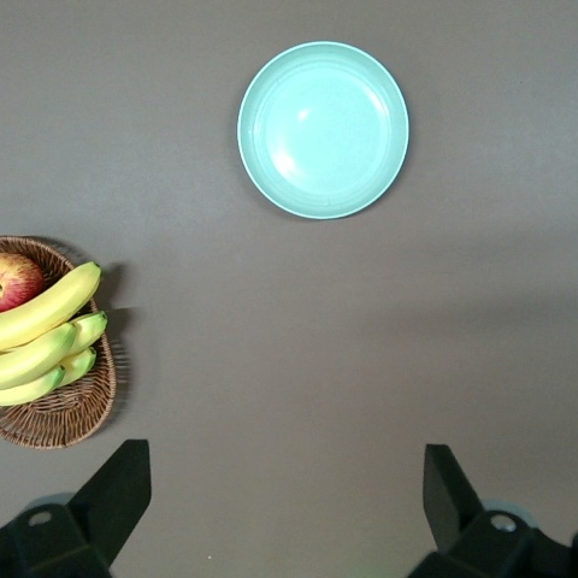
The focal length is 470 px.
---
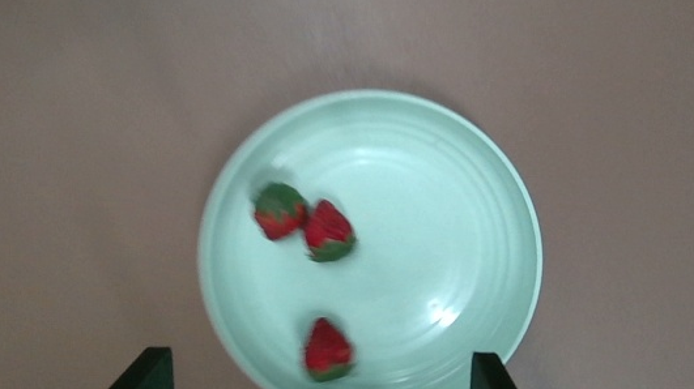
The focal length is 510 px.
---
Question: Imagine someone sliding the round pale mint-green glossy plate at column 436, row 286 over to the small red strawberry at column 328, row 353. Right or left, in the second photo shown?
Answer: left

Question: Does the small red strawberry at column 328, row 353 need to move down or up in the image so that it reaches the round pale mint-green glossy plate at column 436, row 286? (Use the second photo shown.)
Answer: up

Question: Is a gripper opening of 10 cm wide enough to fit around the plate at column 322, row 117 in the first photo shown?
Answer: No

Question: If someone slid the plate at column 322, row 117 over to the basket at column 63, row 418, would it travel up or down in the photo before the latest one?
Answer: down

